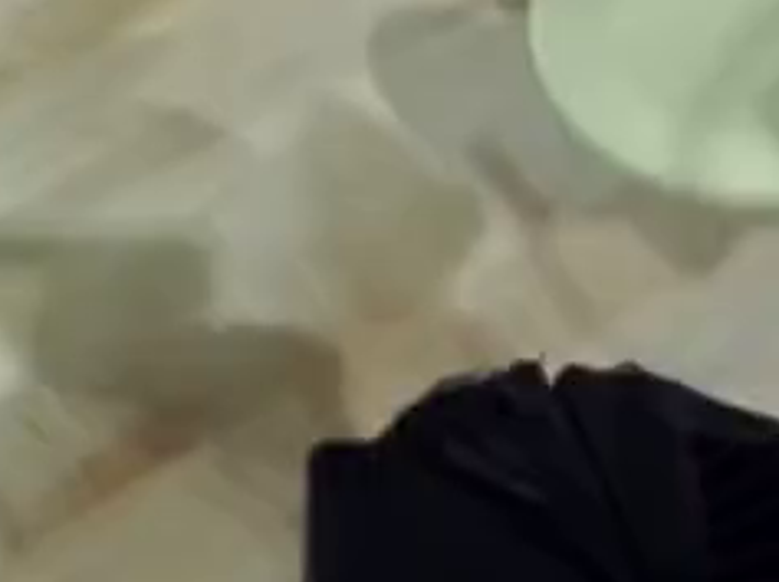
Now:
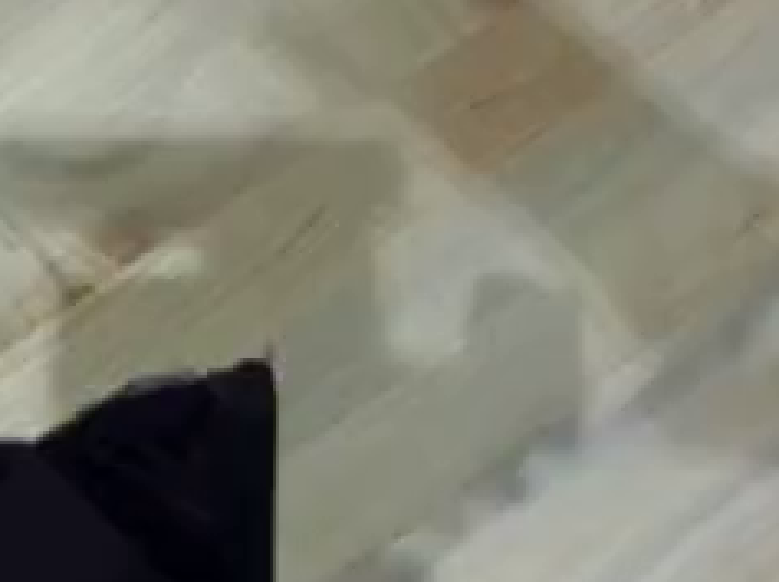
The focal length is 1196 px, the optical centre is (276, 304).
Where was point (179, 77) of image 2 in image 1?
[229, 275]
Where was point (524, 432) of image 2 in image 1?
out of view
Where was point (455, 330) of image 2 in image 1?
hidden
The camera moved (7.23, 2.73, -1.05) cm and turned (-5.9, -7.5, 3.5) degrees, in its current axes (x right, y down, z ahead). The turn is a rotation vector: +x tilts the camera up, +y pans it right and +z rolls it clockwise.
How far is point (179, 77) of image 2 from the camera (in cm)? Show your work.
In image 1: (229, 275)
Lens distortion: small
Without the rotation = (229, 275) rotated by (5.9, 7.5, -3.5) degrees = (381, 149)
Shift in x = 381 - 179 = 202 px
Pixels from centre = 381 - 276 = 105 px
Depth = (focal length * move right - pixels from centre * move ahead) / shift = (1196 * 7.23 - 105 * (-1.05)) / 202 = (8647.08 - (-110.25)) / 202 = 8757.33 / 202 = 43.4 cm
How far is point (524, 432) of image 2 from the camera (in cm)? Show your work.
In image 1: out of view, so can't triangulate
Depth by eye ~ 45.4 cm
